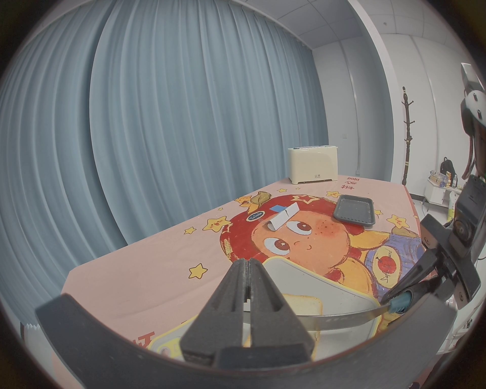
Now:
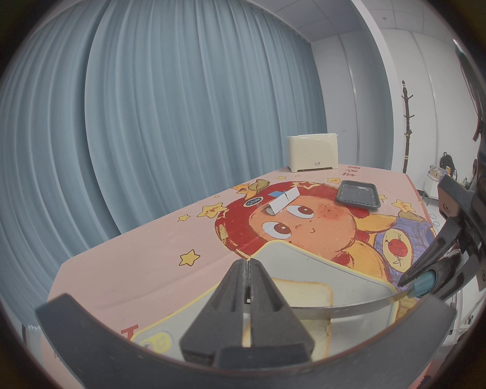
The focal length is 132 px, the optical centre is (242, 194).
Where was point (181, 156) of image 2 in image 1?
[184, 165]
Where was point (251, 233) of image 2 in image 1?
[253, 248]
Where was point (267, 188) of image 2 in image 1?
[268, 201]
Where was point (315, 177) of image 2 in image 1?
[315, 190]
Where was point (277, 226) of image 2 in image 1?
[277, 242]
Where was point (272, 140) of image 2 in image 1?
[274, 148]
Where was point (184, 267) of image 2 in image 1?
[193, 280]
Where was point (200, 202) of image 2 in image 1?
[204, 215]
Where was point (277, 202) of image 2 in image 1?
[277, 217]
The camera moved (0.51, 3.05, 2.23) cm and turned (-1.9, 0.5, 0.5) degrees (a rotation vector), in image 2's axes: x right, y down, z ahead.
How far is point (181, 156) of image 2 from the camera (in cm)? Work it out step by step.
In image 1: (184, 165)
Lens distortion: too large to triangulate
Depth ≈ 82.9 cm
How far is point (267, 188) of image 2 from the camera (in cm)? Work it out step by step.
In image 1: (268, 201)
Lens distortion: small
With the camera's turn undone = (268, 201) rotated by (1.9, -0.5, -0.5) degrees = (267, 196)
Disparity in y = 196 - 188 = 8 px, too small to triangulate
Depth ≈ 44.0 cm
